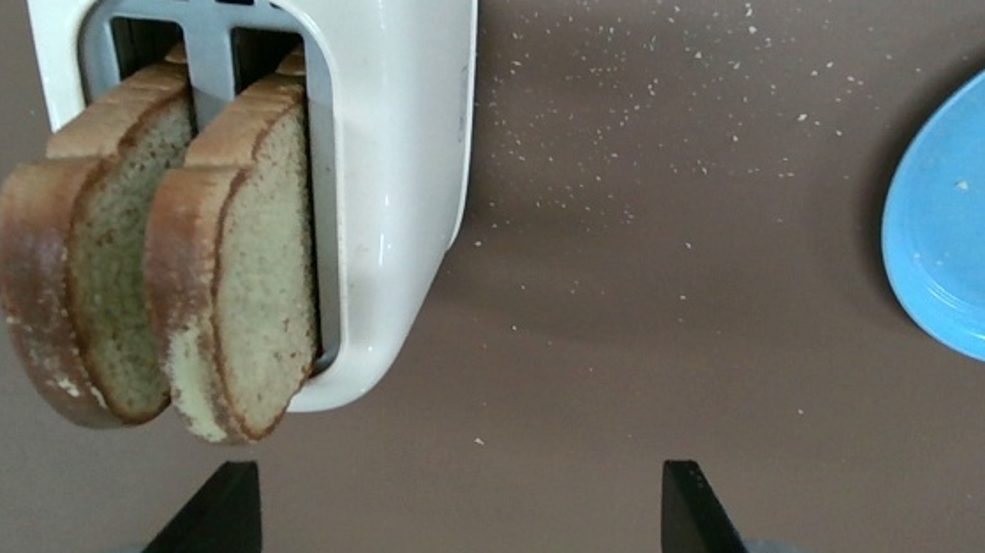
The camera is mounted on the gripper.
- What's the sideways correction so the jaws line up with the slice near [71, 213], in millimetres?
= left: 105
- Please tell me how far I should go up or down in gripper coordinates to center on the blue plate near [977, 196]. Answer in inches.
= up: 2.2
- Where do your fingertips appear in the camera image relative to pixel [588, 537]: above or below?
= above
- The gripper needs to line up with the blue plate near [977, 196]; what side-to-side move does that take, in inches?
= right: 10.5
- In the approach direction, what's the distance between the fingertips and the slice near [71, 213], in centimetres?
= 2.1
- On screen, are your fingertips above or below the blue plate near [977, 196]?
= below
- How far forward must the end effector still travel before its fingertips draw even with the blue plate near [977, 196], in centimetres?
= 21.2
